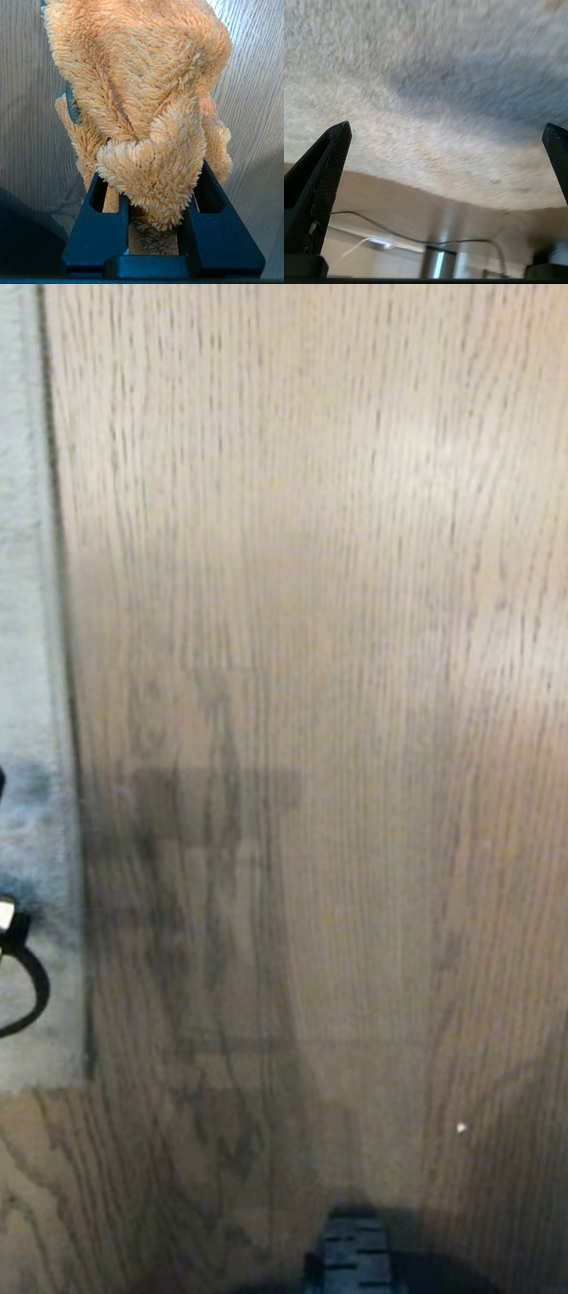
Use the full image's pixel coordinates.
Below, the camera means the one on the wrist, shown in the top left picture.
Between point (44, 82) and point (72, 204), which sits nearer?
point (44, 82)

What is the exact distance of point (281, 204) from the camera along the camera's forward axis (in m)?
0.552

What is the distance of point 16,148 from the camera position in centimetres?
45.6

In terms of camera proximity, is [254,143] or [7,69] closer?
[7,69]

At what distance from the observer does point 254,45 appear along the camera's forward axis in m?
0.406

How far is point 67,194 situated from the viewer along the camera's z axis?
49.9 centimetres

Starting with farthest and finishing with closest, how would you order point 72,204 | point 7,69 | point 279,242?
point 279,242, point 72,204, point 7,69

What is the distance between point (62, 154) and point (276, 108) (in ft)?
1.288

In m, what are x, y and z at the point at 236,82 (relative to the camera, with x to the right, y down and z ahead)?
(0.156, -0.099, 0.428)

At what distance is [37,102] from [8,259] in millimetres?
248

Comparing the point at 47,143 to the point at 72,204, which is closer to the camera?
the point at 47,143

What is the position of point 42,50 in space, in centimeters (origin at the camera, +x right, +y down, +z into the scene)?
(-15.7, -14.4, 38.9)

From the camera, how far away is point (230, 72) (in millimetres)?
420

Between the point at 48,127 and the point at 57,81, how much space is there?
0.084m

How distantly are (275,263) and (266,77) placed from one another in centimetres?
47.1

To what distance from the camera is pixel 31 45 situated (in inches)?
15.13

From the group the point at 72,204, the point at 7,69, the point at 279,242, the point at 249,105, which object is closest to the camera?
the point at 7,69

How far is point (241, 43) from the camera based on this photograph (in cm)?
40.3

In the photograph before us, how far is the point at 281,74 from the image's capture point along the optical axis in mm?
429

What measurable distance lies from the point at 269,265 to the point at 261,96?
0.441 meters

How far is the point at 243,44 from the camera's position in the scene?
1.323 ft

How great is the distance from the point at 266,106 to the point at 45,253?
0.467 m

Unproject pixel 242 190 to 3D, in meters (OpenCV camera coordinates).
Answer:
(0.201, 0.098, 0.520)
